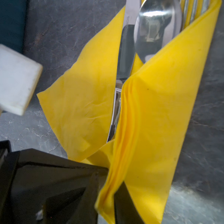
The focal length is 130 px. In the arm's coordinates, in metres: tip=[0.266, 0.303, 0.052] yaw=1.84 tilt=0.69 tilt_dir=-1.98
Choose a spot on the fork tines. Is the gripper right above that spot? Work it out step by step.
Fork tines: pixel (194, 9)
Going straight down, the gripper lands at: (124, 159)
Gap right in the image ≈ 0.052 m
Gap up in the image ≈ 0.114 m
Image right, in the arm's axes = (cos(yaw), sin(yaw)) = (cos(1.84), sin(1.84)) = (-0.266, 0.964)
Image up, in the arm's axes = (-sin(yaw), cos(yaw)) = (-0.964, -0.266)
Move = gap right × image right + gap up × image up = 0.052 × (-0.266, 0.964) + 0.114 × (-0.964, -0.266) = (-0.124, 0.020) m
Target = tip + move = (0.266, 0.303) + (-0.124, 0.020) = (0.142, 0.323) m
Length of the move = √((-0.124)² + 0.020²) = 0.126 m
Lined up (within 0.02 m)? 0.126 ≥ 0.02, so no
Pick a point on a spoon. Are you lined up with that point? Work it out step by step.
Spoon: pixel (155, 29)
Going straight down, the gripper lands at: (124, 159)
Gap right in the image ≈ 0.029 m
Gap up in the image ≈ 0.106 m
Image right, in the arm's axes = (cos(yaw), sin(yaw)) = (cos(1.84), sin(1.84)) = (-0.266, 0.964)
Image up, in the arm's axes = (-sin(yaw), cos(yaw)) = (-0.964, -0.266)
Move = gap right × image right + gap up × image up = 0.029 × (-0.266, 0.964) + 0.106 × (-0.964, -0.266) = (-0.110, 0.000) m
Target = tip + move = (0.266, 0.303) + (-0.110, 0.000) = (0.156, 0.303) m
Length of the move = √((-0.110)² + 0.000²) = 0.110 m
Lined up (within 0.02 m)? 0.110 ≥ 0.02, so no
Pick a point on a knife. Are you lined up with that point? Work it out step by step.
Knife: pixel (126, 48)
Going straight down, the gripper lands at: (124, 159)
Gap right in the image ≈ 0.003 m
Gap up in the image ≈ 0.100 m
Image right, in the arm's axes = (cos(yaw), sin(yaw)) = (cos(1.84), sin(1.84)) = (-0.266, 0.964)
Image up, in the arm's axes = (-sin(yaw), cos(yaw)) = (-0.964, -0.266)
Move = gap right × image right + gap up × image up = 0.003 × (-0.266, 0.964) + 0.100 × (-0.964, -0.266) = (-0.097, -0.024) m
Target = tip + move = (0.266, 0.303) + (-0.097, -0.024) = (0.169, 0.279) m
Length of the move = √((-0.097)² + (-0.024)²) = 0.100 m
Lined up (within 0.02 m)? 0.100 ≥ 0.02, so no
